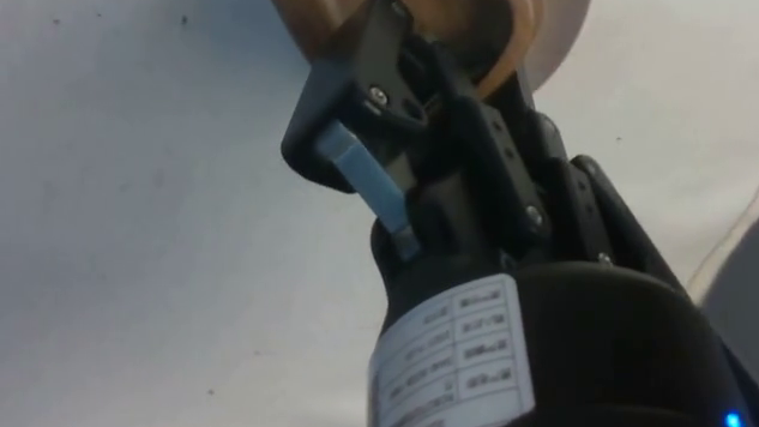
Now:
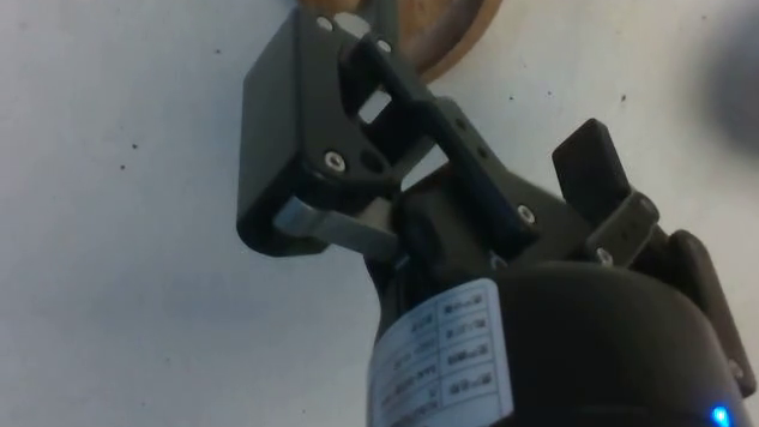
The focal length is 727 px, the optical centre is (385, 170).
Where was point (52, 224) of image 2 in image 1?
out of view
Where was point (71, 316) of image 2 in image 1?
out of view
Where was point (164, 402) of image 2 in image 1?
out of view
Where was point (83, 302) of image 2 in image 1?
out of view
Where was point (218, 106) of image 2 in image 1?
out of view
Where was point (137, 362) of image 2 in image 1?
out of view
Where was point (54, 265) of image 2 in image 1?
out of view
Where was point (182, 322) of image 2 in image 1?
out of view
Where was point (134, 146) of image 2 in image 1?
out of view
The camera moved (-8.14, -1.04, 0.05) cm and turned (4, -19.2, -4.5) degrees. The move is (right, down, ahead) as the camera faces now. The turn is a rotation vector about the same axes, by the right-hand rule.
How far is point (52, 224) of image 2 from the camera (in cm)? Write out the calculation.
In image 1: out of view, so can't triangulate
Estimated depth ≈ 39.1 cm
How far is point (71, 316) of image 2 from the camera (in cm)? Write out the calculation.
In image 1: out of view, so can't triangulate
Estimated depth ≈ 43.1 cm
